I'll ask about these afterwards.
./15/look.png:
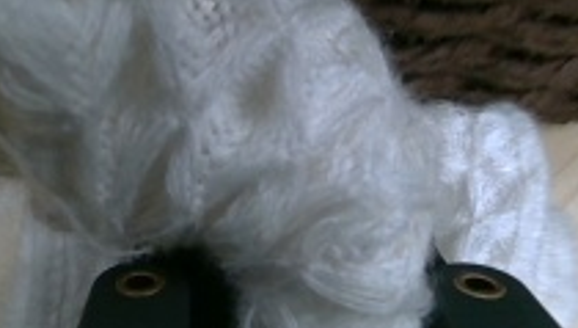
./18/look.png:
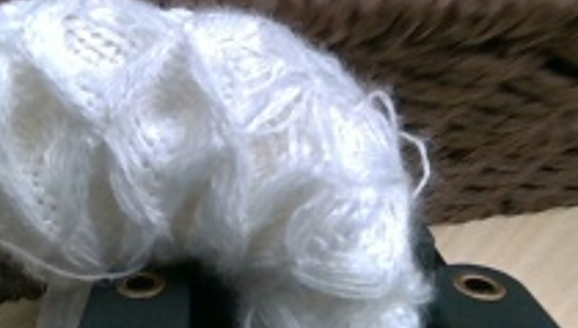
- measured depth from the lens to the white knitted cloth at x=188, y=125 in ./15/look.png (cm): 6.2
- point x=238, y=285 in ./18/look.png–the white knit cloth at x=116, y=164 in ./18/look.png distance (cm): 2.2
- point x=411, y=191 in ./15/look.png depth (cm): 6.7
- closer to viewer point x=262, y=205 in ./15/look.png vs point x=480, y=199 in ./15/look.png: point x=262, y=205 in ./15/look.png
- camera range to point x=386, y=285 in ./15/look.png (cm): 6.6
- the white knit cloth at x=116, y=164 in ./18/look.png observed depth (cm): 6.3
